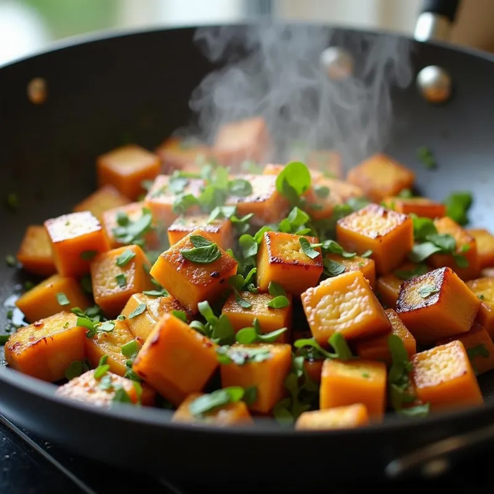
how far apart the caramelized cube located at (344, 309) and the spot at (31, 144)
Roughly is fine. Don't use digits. two hundred three millimetres
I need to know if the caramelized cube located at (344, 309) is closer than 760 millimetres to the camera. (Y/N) Y
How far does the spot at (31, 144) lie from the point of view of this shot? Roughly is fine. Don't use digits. four hundred seventy-two millimetres
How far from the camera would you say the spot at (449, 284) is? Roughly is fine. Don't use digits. three hundred sixty millimetres
